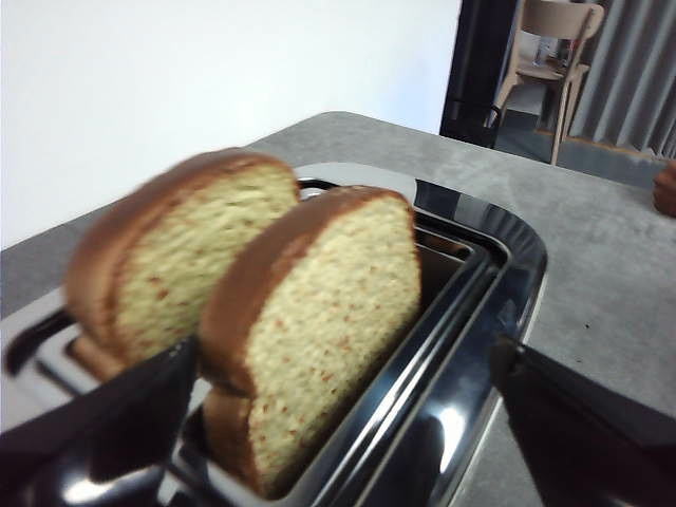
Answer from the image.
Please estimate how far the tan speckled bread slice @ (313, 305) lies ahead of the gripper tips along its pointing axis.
In the gripper's forward direction, the gap from the tips to the tan speckled bread slice @ (313, 305) measures 0.6 in.
